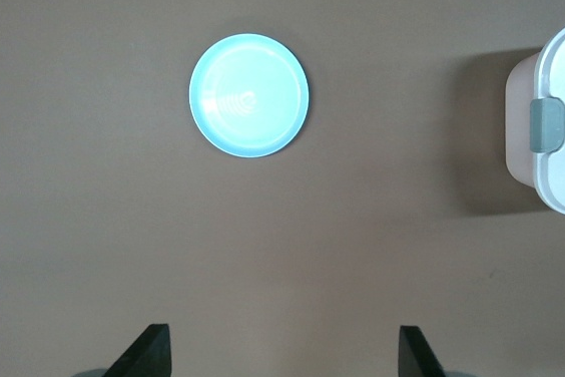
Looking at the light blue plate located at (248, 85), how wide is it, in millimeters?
184 mm
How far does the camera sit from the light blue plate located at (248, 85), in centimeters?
60.4 cm
